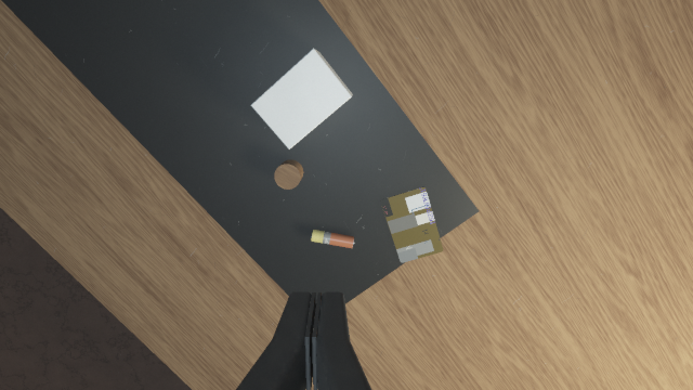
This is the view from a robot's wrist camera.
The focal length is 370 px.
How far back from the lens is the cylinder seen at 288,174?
It's 40.4cm away.
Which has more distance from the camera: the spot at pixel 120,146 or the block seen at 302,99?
The spot at pixel 120,146 is more distant.
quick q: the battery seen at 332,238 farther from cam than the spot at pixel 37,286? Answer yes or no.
No
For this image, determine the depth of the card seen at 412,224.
Roughly 44.0cm.
